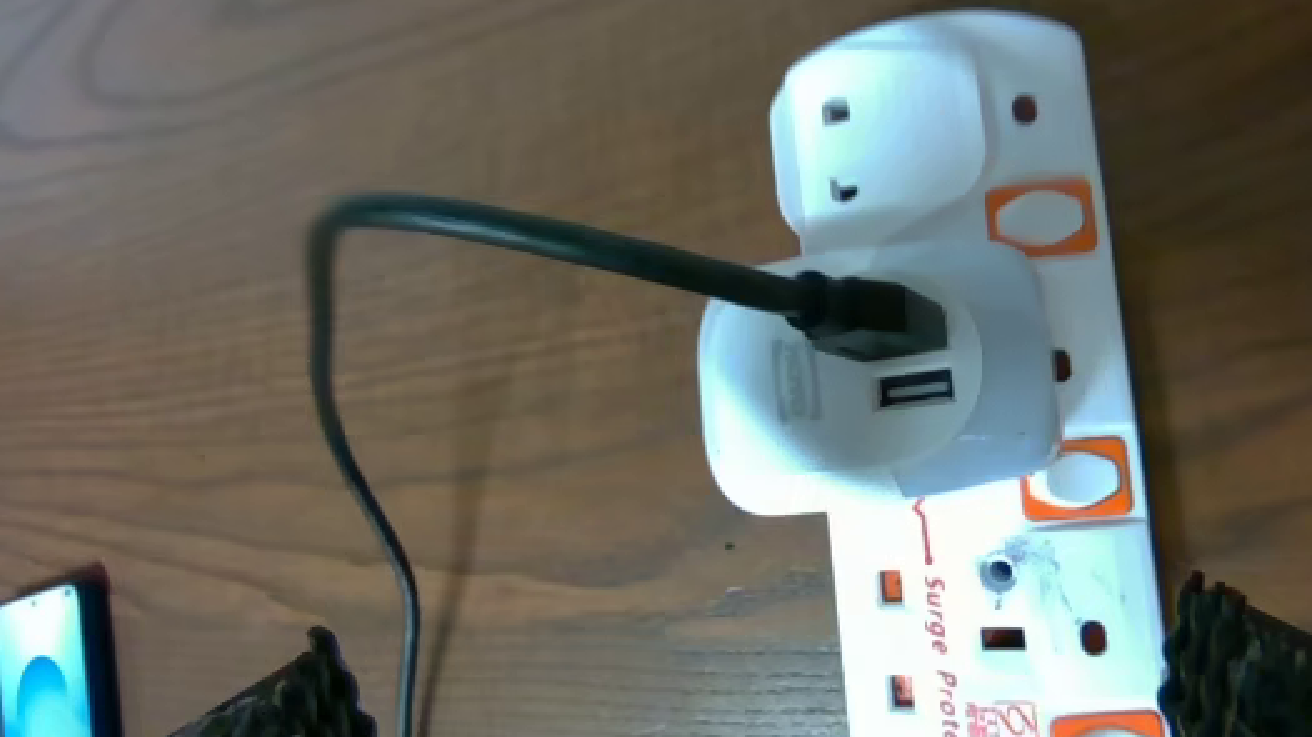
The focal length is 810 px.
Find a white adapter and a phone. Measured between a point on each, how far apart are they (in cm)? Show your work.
White adapter: pixel (935, 158), depth: about 17.1 cm
Phone: pixel (53, 625), depth: about 34.0 cm
Offset across the image: about 36.2 cm
Depth offset = 34.0 - 17.1 = 16.9 cm
Total distance = sqrt(offset across the image^2 + depth offset^2) = sqrt(36.2^2 + 16.9^2) = 40.0 cm
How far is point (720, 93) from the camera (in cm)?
22.8
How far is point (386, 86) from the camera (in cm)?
28.5
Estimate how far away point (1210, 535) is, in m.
0.17
